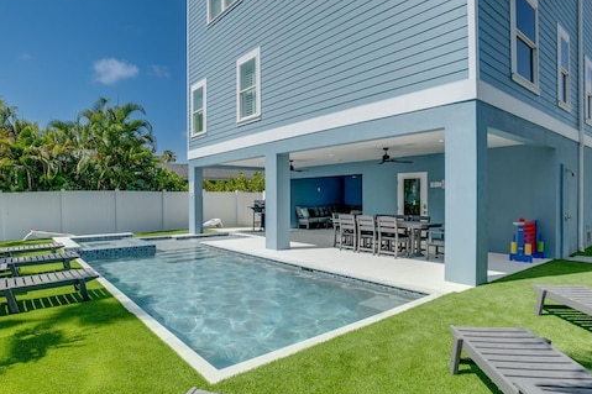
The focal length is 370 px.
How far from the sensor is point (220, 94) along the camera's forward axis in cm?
1270

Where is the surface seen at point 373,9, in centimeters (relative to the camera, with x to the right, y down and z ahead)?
(160, -391, 787)

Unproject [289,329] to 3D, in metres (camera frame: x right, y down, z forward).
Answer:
(-0.10, 1.86, 5.13)

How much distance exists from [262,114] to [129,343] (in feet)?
26.4

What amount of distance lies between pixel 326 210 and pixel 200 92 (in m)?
8.66

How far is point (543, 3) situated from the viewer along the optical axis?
911cm

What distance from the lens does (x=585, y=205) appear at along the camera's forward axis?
11.5 meters

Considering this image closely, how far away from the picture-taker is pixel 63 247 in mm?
9346

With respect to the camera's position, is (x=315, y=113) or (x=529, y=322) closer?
(x=529, y=322)

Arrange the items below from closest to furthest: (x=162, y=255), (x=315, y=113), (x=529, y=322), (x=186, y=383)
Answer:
(x=186, y=383) → (x=529, y=322) → (x=315, y=113) → (x=162, y=255)

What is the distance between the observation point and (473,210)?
6.32 meters

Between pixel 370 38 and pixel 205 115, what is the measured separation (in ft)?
24.5

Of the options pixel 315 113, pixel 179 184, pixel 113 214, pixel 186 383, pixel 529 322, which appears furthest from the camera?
pixel 179 184

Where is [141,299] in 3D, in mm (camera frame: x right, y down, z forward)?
(-2783, 1845, 6424)

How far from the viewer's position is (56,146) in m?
16.3

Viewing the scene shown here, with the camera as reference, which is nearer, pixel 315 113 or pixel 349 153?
pixel 315 113

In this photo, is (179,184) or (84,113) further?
(179,184)

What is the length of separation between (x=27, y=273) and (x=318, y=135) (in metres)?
7.27

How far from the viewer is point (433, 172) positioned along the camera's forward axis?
41.1ft

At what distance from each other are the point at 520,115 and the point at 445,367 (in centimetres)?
632

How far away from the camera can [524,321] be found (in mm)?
4722

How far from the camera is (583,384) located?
2.49 metres

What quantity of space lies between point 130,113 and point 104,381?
17902 millimetres
